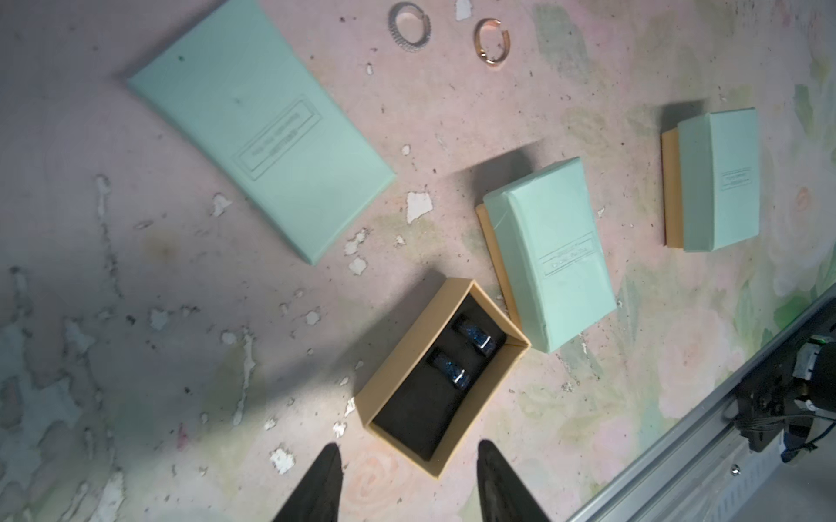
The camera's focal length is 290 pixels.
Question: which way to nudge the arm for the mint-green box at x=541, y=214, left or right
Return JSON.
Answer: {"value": "right"}

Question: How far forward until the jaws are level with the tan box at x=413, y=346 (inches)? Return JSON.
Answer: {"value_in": 1.8}

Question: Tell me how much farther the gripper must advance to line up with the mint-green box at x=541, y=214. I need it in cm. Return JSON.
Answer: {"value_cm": 7.2}

